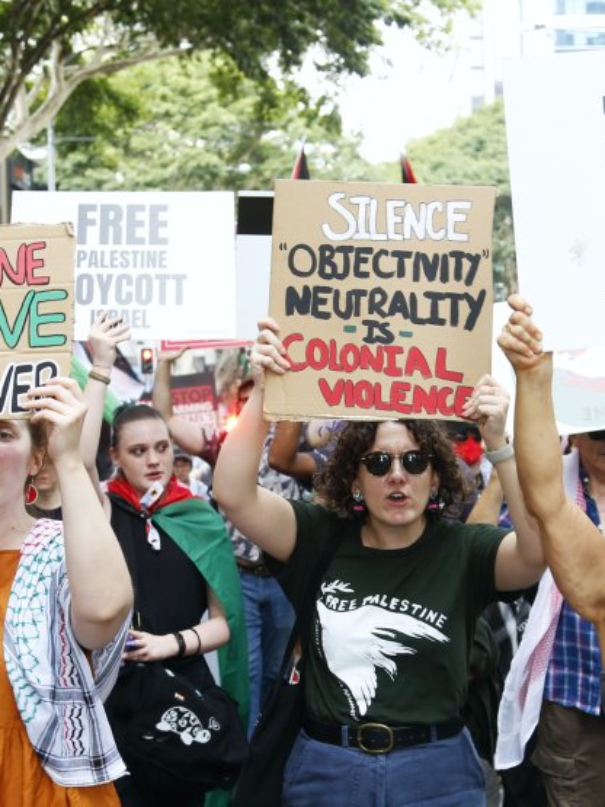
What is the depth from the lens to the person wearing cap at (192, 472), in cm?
935.9
